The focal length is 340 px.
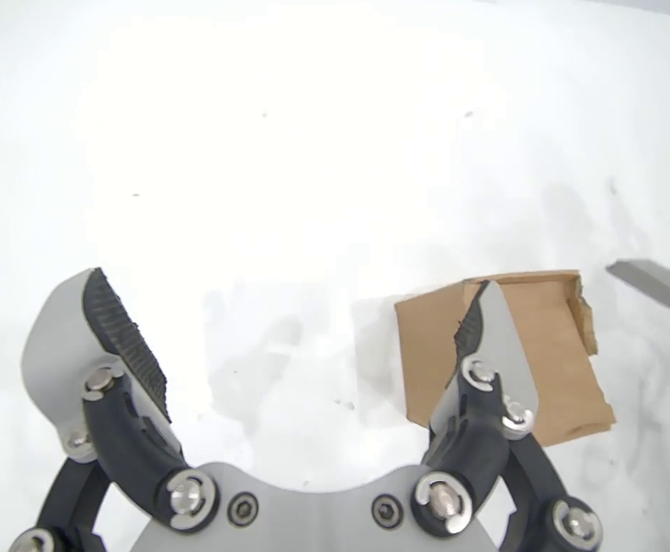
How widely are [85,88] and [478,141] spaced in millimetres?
311

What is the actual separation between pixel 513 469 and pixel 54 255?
0.833 ft

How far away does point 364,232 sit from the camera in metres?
0.253

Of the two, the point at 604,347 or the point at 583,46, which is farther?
the point at 583,46

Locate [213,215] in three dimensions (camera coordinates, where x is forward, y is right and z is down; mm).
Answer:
(227, -83, -42)

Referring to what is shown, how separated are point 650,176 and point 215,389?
17.75 inches

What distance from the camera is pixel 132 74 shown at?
0.231m

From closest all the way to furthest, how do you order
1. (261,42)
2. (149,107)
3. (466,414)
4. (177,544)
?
(177,544) → (466,414) → (149,107) → (261,42)

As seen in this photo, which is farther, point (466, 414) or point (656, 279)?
point (656, 279)

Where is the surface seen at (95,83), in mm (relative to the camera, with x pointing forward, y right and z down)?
(222, -171, -138)

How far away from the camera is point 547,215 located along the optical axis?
29.9cm

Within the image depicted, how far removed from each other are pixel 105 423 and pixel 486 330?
99 mm

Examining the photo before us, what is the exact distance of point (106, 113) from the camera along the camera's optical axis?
0.221m

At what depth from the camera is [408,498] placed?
60 mm

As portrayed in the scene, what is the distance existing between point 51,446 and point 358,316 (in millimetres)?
203

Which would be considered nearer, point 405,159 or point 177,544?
point 177,544

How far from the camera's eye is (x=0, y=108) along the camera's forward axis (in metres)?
0.203

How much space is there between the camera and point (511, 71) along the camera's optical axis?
1.062ft

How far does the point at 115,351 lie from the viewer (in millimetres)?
82

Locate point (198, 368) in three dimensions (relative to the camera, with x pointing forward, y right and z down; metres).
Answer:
(0.207, -0.085, 0.058)

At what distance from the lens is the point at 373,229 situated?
0.838ft

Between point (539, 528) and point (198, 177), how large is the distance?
0.243 metres

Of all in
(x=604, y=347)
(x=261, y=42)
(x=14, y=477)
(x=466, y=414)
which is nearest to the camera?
(x=466, y=414)
